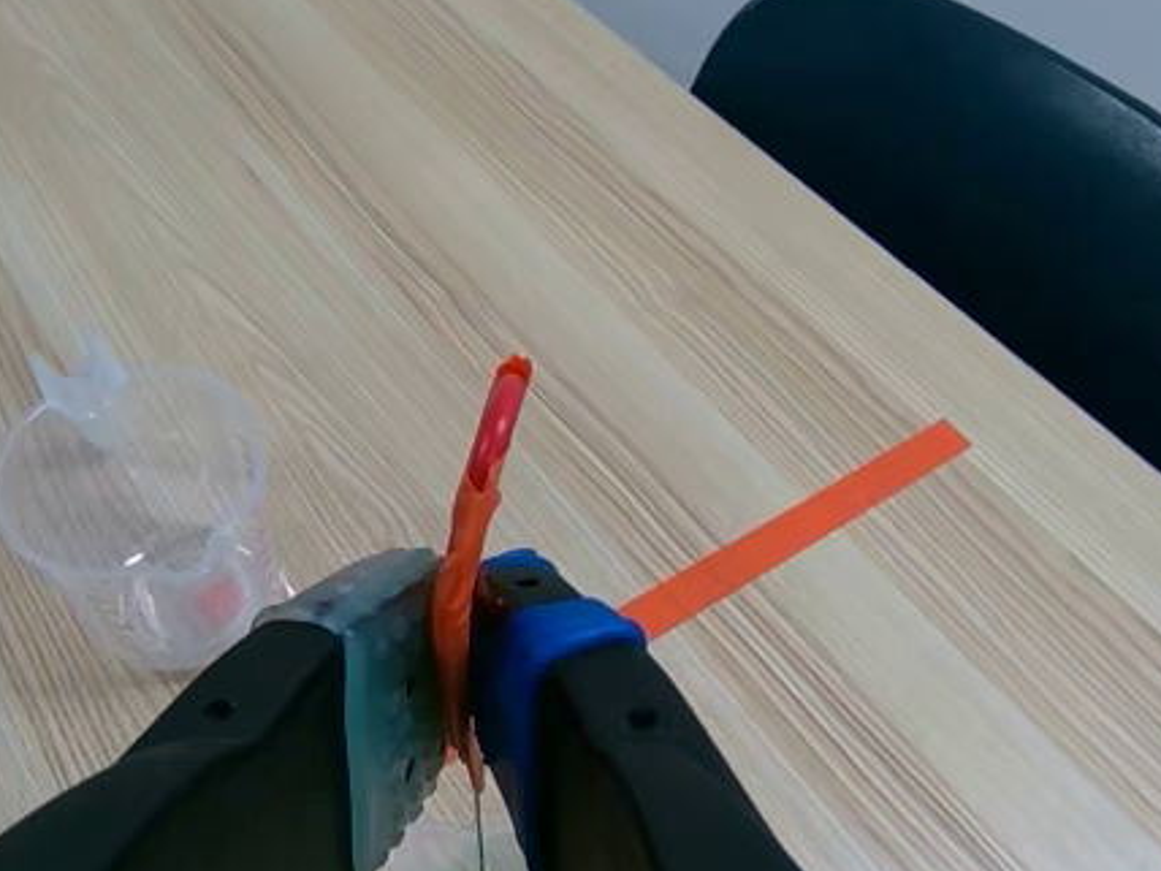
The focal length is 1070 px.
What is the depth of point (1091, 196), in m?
0.530
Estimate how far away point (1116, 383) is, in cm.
53.2
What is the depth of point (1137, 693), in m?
0.431
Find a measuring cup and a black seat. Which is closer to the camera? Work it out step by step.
Measuring cup: pixel (131, 478), depth ~ 46.5 cm
Black seat: pixel (1116, 253), depth ~ 52.6 cm
Comparison: 46.5 < 52.6
Closer to the camera: measuring cup
